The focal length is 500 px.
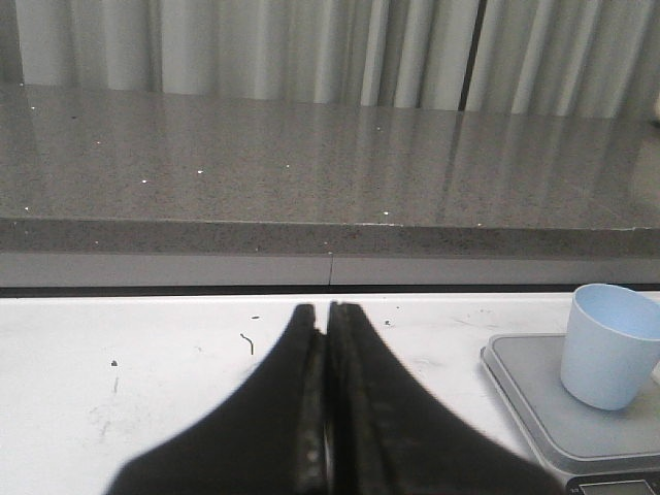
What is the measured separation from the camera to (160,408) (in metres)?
0.43

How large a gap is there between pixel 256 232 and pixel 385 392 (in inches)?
19.43

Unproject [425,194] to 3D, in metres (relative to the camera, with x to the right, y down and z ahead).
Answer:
(0.127, -0.041, 0.679)

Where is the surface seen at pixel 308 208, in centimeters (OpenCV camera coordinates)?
(-2.6, -1.9, 60.6)

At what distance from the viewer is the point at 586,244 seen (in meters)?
0.63

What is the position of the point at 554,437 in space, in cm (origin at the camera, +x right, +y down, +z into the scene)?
(17.1, 16.3, 39.0)

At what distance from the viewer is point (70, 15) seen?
1.07 metres

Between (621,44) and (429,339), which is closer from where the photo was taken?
(429,339)

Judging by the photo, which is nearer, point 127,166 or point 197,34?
point 127,166

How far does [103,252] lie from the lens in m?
0.55

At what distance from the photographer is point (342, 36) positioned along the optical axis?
1125 mm

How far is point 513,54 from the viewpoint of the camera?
3.921 feet

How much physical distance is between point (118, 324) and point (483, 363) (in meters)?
0.37

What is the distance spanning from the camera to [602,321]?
429 millimetres

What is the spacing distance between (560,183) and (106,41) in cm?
92.7

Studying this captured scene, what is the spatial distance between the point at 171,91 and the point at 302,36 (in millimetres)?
318

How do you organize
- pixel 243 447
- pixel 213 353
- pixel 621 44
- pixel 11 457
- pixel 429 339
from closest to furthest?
pixel 243 447 < pixel 11 457 < pixel 213 353 < pixel 429 339 < pixel 621 44

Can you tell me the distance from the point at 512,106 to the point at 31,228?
1.07 m

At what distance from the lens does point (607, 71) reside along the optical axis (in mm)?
1258

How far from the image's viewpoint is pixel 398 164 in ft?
2.60

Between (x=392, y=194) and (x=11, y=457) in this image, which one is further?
(x=392, y=194)

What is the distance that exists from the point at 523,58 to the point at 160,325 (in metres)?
1.03

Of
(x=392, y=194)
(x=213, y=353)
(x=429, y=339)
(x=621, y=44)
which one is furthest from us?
(x=621, y=44)
